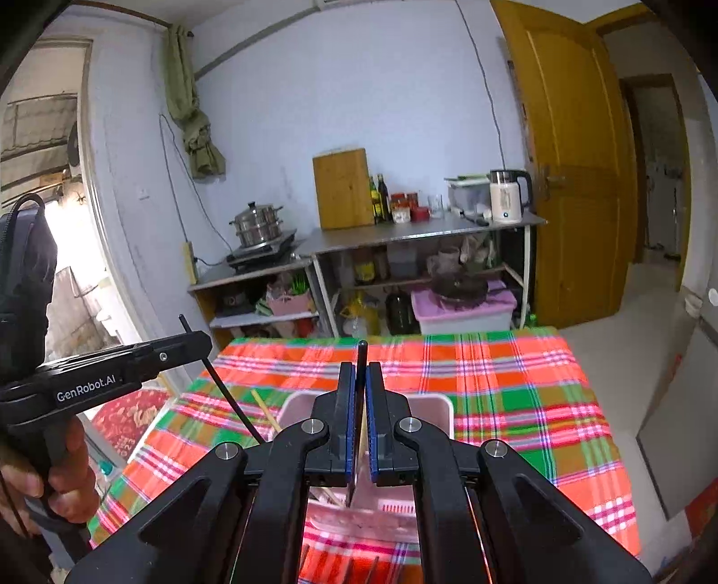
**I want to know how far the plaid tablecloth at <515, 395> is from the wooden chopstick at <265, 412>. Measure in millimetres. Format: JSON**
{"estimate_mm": 327}

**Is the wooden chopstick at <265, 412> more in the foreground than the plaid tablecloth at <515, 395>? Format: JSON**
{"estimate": true}

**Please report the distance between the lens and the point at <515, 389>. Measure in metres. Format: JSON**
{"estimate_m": 0.342}

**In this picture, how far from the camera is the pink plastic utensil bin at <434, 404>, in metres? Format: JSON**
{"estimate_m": 0.218}

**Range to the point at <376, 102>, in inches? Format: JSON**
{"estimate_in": 49.9}

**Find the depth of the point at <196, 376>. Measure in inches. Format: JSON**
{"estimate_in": 51.6}

